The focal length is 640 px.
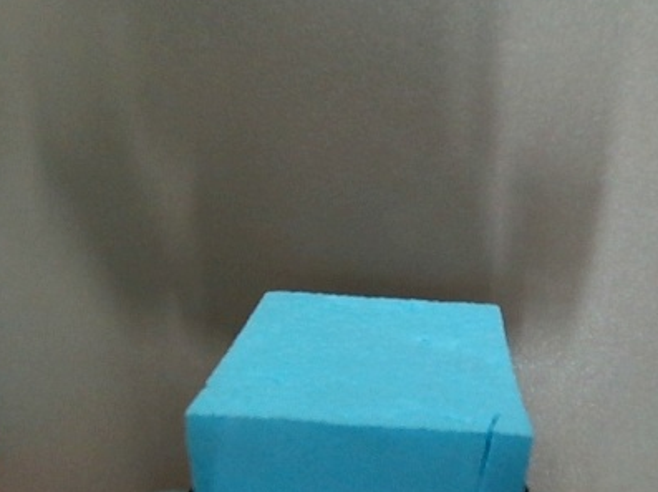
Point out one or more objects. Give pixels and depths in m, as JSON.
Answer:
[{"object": "light blue block", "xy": [357, 474], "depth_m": 0.111}]

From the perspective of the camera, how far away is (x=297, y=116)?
0.164 metres

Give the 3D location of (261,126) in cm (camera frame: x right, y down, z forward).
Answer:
(-1.7, -3.0, 16.6)

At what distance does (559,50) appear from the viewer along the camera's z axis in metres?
0.147

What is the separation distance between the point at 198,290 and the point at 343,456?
0.085 metres

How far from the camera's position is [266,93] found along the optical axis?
163 millimetres

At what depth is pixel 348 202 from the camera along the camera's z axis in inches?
6.57

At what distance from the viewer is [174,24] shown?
0.535 feet

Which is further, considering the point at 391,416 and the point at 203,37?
the point at 203,37

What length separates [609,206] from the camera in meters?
0.154

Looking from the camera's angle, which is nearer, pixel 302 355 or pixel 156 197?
pixel 302 355

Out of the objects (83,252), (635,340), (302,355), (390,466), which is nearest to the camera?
(390,466)

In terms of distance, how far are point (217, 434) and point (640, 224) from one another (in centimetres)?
11.2

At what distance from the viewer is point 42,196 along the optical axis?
0.599 ft

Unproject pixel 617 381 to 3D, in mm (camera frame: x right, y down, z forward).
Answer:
(78, 37, 166)

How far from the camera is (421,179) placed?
0.162m

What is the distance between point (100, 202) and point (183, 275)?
1.14 inches

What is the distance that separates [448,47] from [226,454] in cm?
10.3
